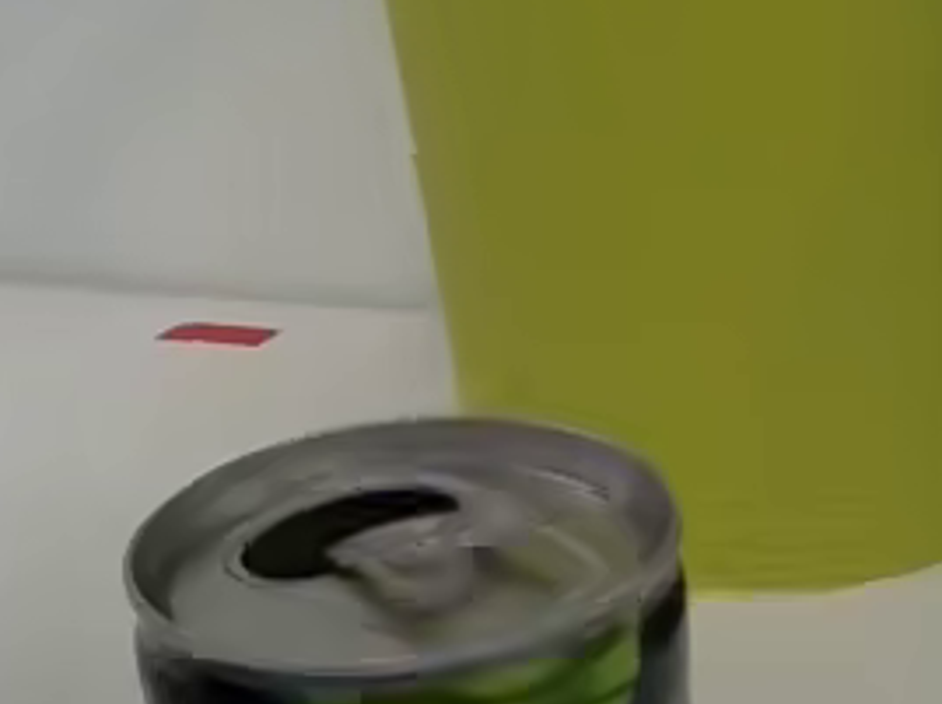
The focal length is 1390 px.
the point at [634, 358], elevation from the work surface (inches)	2
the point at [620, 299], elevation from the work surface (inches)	3
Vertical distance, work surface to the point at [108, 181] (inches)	2
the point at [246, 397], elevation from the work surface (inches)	0
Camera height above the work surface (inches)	6
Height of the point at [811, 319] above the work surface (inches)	3
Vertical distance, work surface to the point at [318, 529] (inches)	4
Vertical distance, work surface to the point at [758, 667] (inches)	0
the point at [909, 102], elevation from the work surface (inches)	4
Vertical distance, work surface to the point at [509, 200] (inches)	4
